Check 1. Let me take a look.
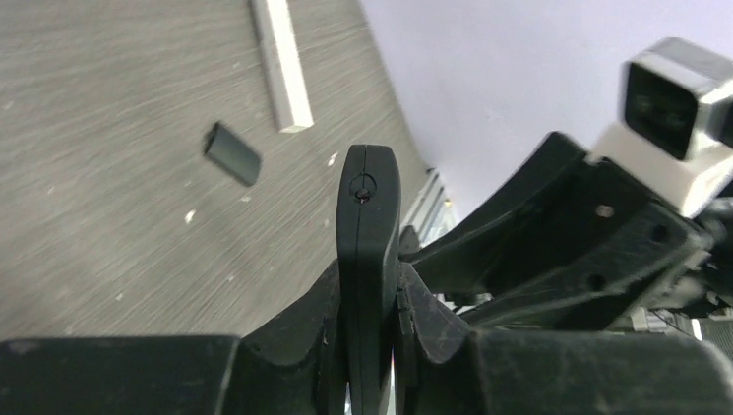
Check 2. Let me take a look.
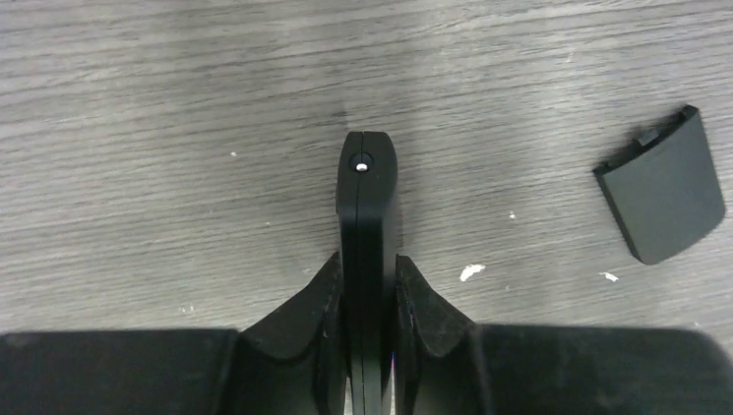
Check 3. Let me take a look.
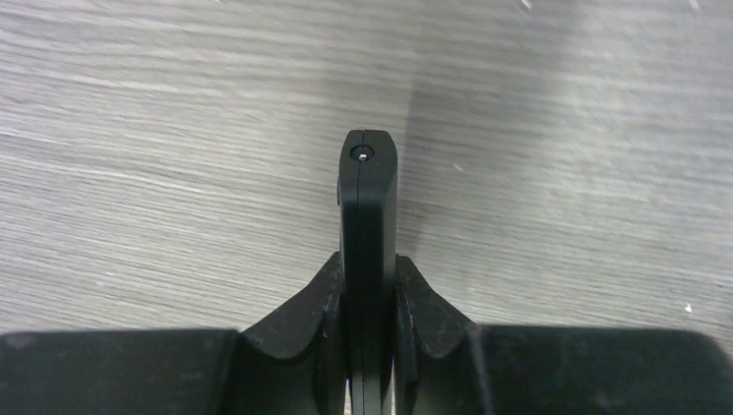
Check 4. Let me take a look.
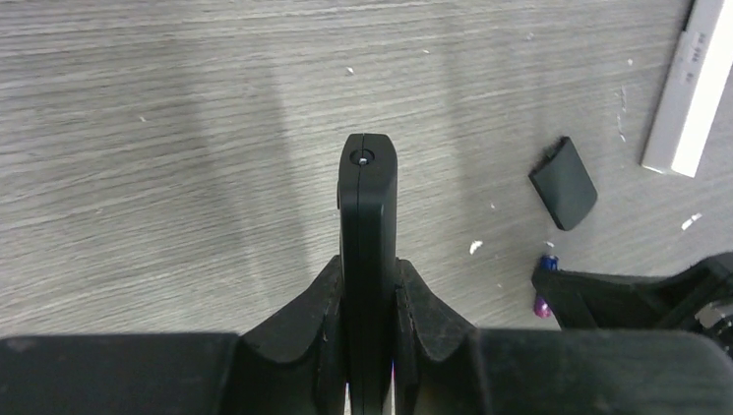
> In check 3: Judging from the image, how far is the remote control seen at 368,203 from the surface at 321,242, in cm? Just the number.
8.3
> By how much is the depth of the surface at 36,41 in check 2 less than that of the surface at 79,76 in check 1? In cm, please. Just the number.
18.5
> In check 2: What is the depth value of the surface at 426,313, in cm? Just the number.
9.0
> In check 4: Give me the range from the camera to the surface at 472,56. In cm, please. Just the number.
23.8
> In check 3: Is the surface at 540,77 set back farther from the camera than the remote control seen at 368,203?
yes
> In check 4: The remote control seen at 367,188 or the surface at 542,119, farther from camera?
surface at 542,119
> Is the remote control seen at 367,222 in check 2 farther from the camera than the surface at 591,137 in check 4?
no
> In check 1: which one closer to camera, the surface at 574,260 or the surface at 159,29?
surface at 574,260
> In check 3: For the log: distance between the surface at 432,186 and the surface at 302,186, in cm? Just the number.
4.7
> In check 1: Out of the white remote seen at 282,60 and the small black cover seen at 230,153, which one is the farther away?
white remote
